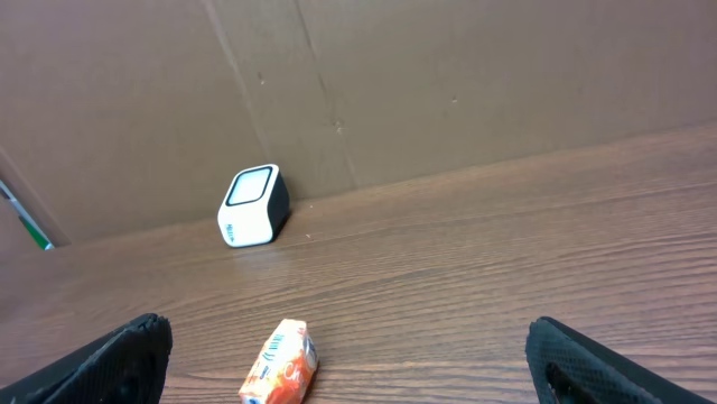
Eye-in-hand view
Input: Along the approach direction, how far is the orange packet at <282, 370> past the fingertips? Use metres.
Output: 0.127
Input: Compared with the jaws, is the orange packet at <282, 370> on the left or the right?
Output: left
